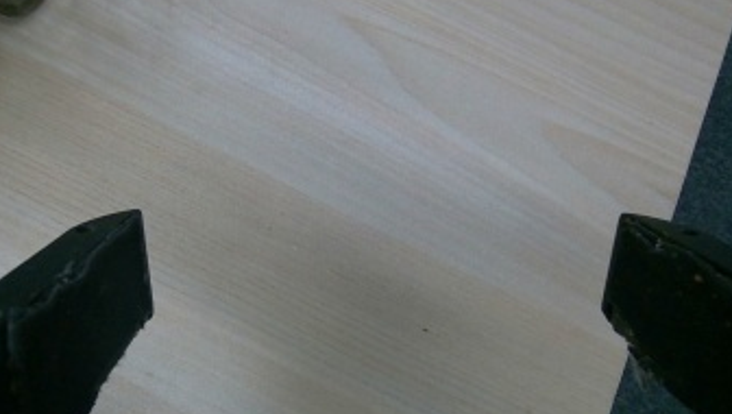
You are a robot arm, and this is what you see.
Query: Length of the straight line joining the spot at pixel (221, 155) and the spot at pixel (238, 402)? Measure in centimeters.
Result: roughly 8.4 cm
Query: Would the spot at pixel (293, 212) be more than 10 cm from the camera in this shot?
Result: yes
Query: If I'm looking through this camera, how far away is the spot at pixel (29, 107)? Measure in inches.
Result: roughly 6.3 in
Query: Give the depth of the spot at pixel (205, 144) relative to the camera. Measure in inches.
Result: roughly 6.6 in
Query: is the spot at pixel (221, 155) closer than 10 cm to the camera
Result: no
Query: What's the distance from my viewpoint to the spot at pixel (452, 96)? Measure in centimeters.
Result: roughly 18.3 cm
